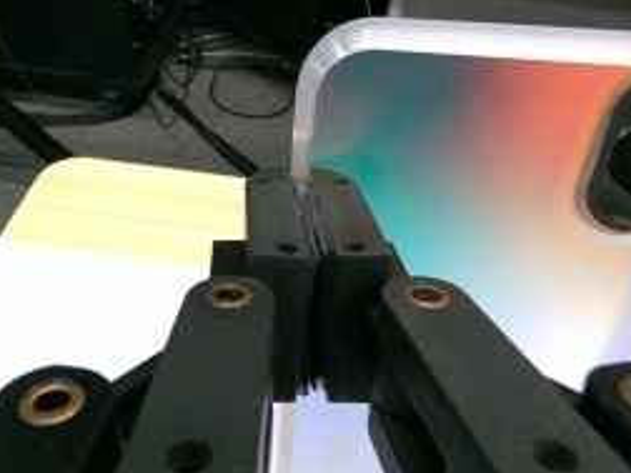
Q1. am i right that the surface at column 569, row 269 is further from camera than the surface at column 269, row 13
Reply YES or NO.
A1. NO

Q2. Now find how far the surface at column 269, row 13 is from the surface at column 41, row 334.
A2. 144.7 cm

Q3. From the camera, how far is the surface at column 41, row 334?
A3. 22.4 cm

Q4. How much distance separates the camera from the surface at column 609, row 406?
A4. 6.2 cm

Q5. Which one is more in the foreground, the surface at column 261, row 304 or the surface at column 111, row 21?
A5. the surface at column 261, row 304

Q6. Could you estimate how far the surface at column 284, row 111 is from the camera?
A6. 150.1 cm

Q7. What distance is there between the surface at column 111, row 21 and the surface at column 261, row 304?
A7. 136.8 cm

